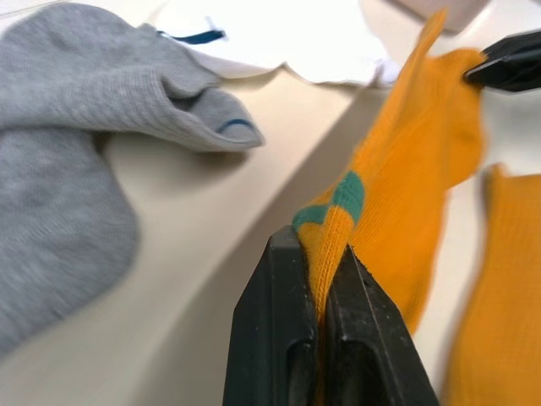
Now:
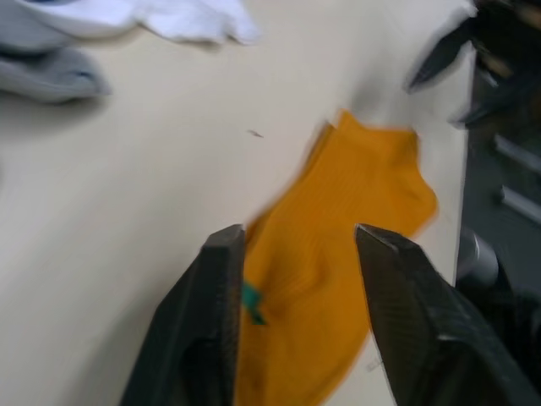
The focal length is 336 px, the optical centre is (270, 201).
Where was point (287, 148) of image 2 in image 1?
[450, 218]
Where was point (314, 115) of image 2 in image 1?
[473, 177]
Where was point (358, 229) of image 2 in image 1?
on the gripper
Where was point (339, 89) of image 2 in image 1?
[495, 145]
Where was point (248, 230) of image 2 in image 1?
hidden
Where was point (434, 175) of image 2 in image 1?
out of view
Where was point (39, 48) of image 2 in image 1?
[193, 90]
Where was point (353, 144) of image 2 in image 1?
[529, 218]
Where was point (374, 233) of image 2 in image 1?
on the gripper
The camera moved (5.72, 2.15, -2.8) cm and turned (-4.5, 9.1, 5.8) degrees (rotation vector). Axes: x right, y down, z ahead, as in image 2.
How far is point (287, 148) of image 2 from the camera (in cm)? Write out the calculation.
Match in image 1: (450, 218)
Lens distortion: small
With the camera's turn undone = (450, 218) rotated by (4.5, -9.1, -5.8) degrees = (386, 177)
Disparity in x = 386 − 287 = 99 px
Pixels from centre = 386 − 270 = 116 px
Depth = (focal length × move right − pixels from centre × move ahead) / disparity = (336 × 5.72 − 116 × (-2.8)) / 99 = (1921.92 − (-324.8)) / 99 = 2246.72 / 99 = 22.7 cm
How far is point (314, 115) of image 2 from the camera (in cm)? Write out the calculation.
Match in image 1: (473, 177)
Lens distortion: small
With the camera's turn undone = (473, 177) rotated by (4.5, -9.1, -5.8) degrees = (403, 137)
Disparity in x = 403 − 314 = 89 px
Pixels from centre = 403 − 270 = 133 px
Depth = (focal length × move right − pixels from centre × move ahead) / disparity = (336 × 5.72 − 133 × (-2.8)) / 89 = (1921.92 − (-372.4)) / 89 = 2294.32 / 89 = 25.8 cm
